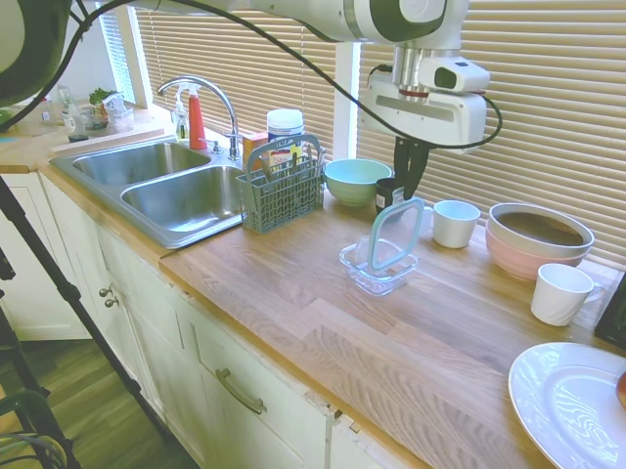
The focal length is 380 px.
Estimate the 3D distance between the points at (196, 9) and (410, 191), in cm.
40.0
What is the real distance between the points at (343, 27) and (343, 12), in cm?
2.1
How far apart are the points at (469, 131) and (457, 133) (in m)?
0.018
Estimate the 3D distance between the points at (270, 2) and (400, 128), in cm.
24.7
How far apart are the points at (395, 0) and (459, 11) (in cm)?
11.5
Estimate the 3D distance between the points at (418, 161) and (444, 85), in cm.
12.3
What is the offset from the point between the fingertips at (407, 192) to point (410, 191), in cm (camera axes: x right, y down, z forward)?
0.1, -0.1, -1.5
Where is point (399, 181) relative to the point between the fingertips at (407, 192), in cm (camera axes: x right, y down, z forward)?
-1.5, -1.8, -0.9
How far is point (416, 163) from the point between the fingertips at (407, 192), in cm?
6.0
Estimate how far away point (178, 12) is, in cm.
32.1
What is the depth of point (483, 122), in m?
0.492
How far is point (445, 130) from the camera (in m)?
0.510
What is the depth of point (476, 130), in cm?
48.9
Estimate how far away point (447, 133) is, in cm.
50.9
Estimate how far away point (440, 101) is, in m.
0.502
